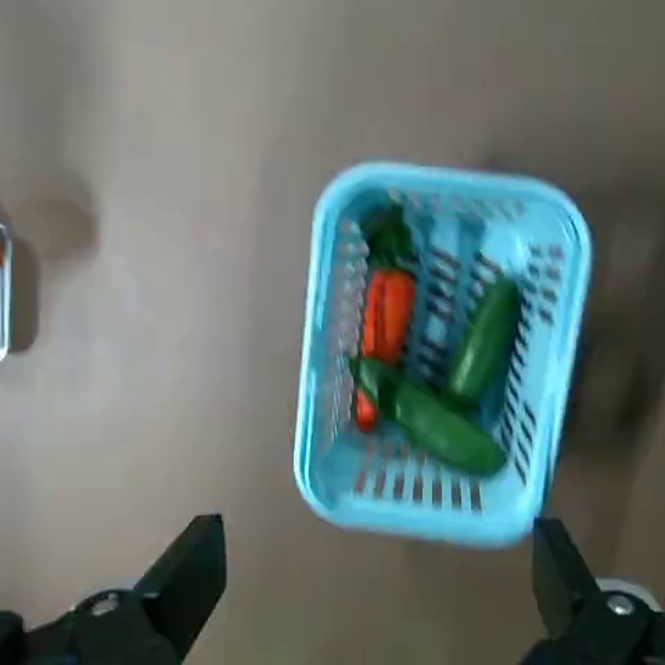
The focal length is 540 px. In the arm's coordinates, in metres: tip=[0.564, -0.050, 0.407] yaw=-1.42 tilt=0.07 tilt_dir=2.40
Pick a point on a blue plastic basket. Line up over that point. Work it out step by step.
Blue plastic basket: pixel (480, 225)
Where the gripper would land: (424, 327)
Gap right in the image ≈ 0.055 m
Gap up in the image ≈ 0.101 m
Image right, in the arm's axes = (cos(yaw), sin(yaw)) = (cos(-1.42), sin(-1.42)) = (0.150, -0.989)
Image up, in the arm's axes = (-sin(yaw), cos(yaw)) = (0.989, 0.150)
Move = gap right × image right + gap up × image up = 0.055 × (0.150, -0.989) + 0.101 × (0.989, 0.150) = (0.108, -0.039) m
Goal = tip + move = (0.564, -0.050) + (0.108, -0.039) = (0.672, -0.089) m
Length of the move = √(0.108² + (-0.039)²) = 0.115 m
Lined up to begin with (within 0.02 m)? 0.115 ≥ 0.02, so no
